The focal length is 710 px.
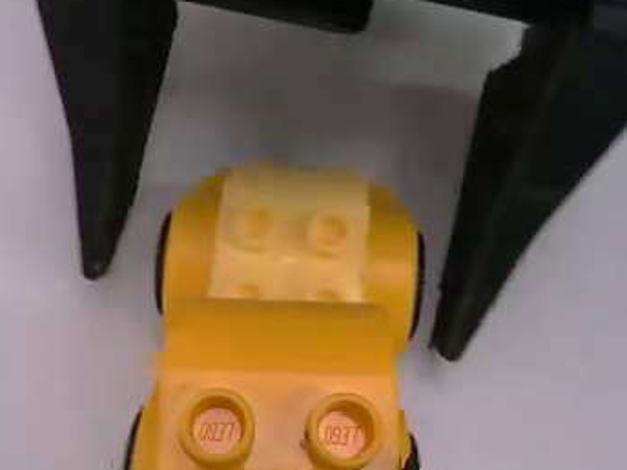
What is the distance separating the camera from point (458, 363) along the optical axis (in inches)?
7.17

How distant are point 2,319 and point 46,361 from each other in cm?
1.7

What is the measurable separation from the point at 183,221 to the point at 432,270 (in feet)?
0.238

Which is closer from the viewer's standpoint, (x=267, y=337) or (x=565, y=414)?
(x=267, y=337)

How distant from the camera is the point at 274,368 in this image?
9.5cm

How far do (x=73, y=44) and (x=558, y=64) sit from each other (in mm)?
93

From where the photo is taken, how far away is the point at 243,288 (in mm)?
141

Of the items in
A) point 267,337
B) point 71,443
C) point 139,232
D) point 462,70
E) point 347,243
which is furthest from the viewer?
point 462,70

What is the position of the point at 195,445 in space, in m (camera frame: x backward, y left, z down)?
(-0.088, 0.015, 0.027)

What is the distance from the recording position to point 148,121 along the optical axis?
0.174 meters

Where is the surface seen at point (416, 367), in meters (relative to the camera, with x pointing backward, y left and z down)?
(-0.181, -0.026, 0.033)

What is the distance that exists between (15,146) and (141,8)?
2.88 inches

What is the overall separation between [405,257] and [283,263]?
1.02 inches

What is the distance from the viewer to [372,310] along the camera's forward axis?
10.8 centimetres

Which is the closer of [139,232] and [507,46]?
[139,232]

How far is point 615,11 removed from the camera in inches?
5.27

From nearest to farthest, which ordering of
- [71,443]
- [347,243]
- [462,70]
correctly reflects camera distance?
[347,243]
[71,443]
[462,70]

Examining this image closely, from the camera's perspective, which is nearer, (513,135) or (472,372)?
(513,135)

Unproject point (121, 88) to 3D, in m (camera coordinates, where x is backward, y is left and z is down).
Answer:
(-0.144, 0.040, -0.030)

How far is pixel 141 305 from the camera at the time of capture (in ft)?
0.599

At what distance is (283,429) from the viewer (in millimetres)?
91

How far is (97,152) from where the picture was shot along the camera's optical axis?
14.9 cm

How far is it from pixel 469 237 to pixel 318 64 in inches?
3.25
